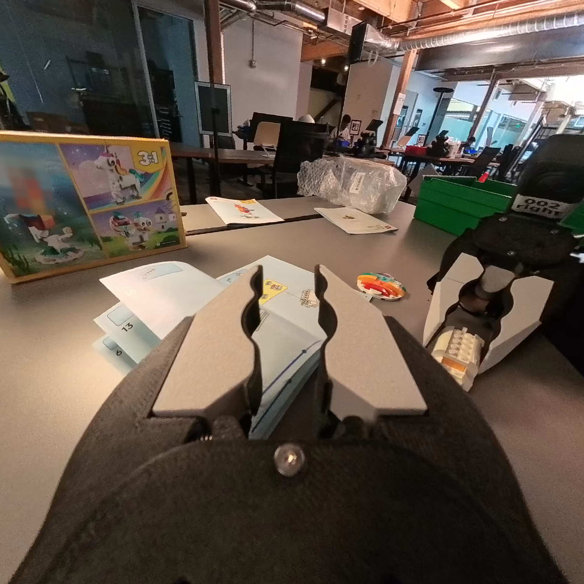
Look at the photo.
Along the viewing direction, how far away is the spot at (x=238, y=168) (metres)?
Maybe 3.542m.
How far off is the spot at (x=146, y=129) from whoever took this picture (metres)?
The depth is 4.907m.
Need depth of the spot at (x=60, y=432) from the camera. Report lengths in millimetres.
153mm.
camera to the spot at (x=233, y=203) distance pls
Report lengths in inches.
Approximately 23.3in.
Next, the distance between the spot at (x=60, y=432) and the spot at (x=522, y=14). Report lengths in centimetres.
~689.9cm
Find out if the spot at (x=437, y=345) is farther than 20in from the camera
No.
